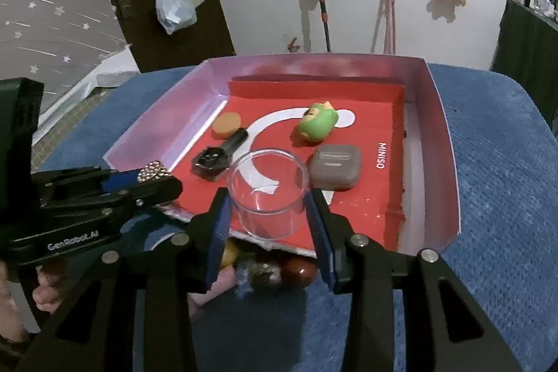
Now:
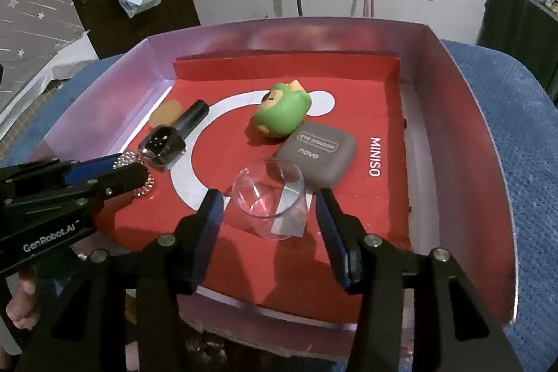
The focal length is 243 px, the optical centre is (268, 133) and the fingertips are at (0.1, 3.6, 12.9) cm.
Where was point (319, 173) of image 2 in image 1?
[339, 174]
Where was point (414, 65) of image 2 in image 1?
[415, 90]
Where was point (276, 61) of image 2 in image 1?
[312, 85]
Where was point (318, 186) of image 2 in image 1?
[338, 184]
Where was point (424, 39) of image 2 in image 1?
[421, 71]
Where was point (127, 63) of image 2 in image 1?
[191, 80]
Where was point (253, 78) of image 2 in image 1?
[294, 97]
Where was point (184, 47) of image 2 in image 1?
[237, 69]
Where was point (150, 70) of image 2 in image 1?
[208, 87]
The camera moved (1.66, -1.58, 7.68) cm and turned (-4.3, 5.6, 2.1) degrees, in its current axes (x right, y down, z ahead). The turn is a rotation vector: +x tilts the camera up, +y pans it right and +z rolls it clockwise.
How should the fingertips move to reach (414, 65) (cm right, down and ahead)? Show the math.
Match in image 1: (415, 90)
Lens distortion: too large to triangulate
Estimated depth ≈ 19.0 cm
Right of the camera ≈ 13.6 cm
Down from the camera ≈ -6.4 cm
Offset = (right, down, depth) - fingertips = (13.6, -6.4, 19.0) - (0.1, 3.6, 12.9) = (13.5, -10.0, 6.1) cm
Between the fingers? no
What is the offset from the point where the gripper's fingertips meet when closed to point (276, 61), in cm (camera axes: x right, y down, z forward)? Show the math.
Match in image 1: (312, 85)
Lens distortion: too large to triangulate
Estimated depth ≈ 23.4 cm
Right of the camera ≈ 0.8 cm
Down from the camera ≈ -7.2 cm
Offset = (right, down, depth) - fingertips = (0.8, -7.2, 23.4) - (0.1, 3.6, 12.9) = (0.7, -10.8, 10.5) cm
Between the fingers? no
